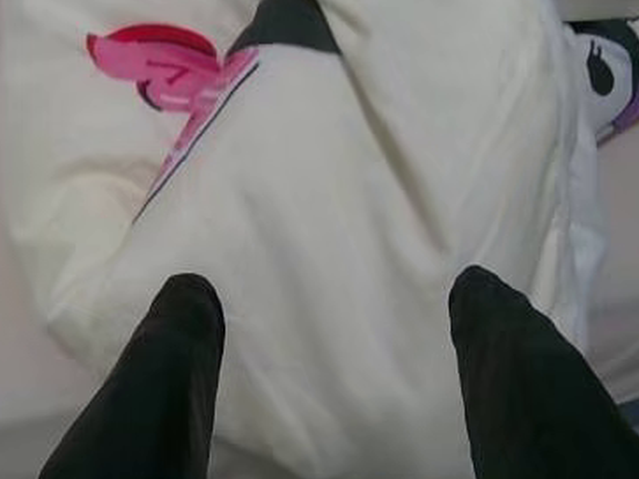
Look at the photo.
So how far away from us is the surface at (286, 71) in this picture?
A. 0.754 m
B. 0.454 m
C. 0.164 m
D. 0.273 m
D.
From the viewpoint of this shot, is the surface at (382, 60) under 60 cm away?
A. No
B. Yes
B.
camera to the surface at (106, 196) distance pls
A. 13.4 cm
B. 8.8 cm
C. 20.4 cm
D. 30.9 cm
D.
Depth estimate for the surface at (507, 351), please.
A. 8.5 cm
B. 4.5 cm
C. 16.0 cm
A.
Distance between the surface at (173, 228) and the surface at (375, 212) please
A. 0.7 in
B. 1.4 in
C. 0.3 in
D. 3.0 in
D.
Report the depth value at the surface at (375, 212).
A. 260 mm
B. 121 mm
A.
